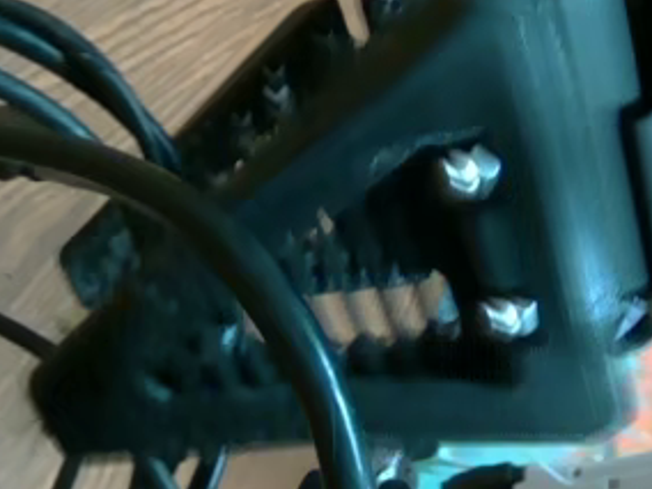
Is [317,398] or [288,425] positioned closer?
[317,398]

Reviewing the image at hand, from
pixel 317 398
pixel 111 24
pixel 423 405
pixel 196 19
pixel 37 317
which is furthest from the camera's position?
pixel 196 19

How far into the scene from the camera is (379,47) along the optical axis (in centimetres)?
9.4

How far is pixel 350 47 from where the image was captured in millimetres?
152

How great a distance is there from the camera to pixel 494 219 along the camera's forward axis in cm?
9.5

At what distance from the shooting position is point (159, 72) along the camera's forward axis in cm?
53.1

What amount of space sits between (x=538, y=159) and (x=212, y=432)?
0.056 meters

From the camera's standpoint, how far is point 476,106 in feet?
0.287

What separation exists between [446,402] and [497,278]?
19mm

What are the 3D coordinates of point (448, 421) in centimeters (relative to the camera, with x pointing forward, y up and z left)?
(10.5, -2.5, -1.8)

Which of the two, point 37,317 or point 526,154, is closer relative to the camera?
point 526,154

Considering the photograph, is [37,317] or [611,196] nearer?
[611,196]

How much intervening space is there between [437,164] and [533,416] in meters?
0.039

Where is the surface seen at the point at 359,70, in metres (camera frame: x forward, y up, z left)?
(0.094, 0.022, -0.004)

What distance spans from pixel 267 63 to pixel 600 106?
0.257ft

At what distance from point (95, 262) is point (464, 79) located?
0.090m

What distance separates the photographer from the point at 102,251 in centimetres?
14.9

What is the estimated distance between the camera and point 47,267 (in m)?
0.413

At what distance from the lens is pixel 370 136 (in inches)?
3.58

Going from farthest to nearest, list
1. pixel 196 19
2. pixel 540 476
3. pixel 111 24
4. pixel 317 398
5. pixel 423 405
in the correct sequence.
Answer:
pixel 196 19 → pixel 111 24 → pixel 540 476 → pixel 423 405 → pixel 317 398

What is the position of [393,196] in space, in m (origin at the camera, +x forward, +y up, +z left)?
(0.103, 0.007, -0.009)

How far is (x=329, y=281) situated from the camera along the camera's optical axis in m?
0.107

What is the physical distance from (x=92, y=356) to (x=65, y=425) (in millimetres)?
13
